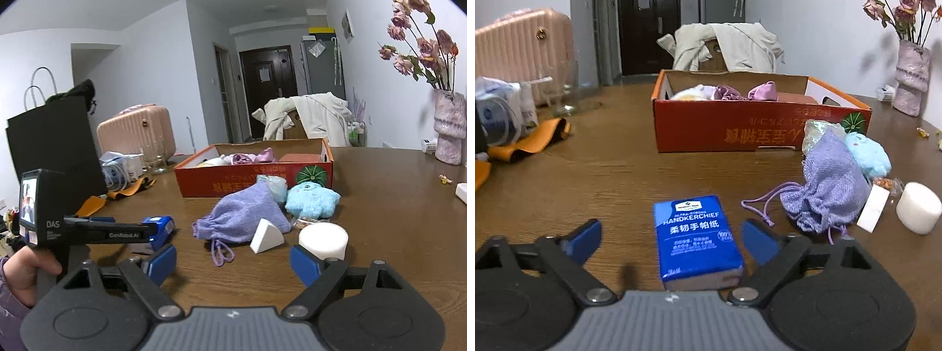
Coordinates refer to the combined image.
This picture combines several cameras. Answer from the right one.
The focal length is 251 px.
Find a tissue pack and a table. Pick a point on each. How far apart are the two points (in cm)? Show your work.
Tissue pack: at (697, 240), depth ≈ 16.4 cm
Table: at (606, 171), depth ≈ 29.4 cm
Difference in the image plane ≈ 10.4 cm
Depth difference = 29.4 - 16.4 = 13.0 cm
Total distance = sqrt(difference in the image plane^2 + depth difference^2) = sqrt(10.4^2 + 13.0^2) = 16.6 cm
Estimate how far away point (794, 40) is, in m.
1.536
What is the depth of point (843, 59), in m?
0.995
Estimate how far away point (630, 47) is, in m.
4.418
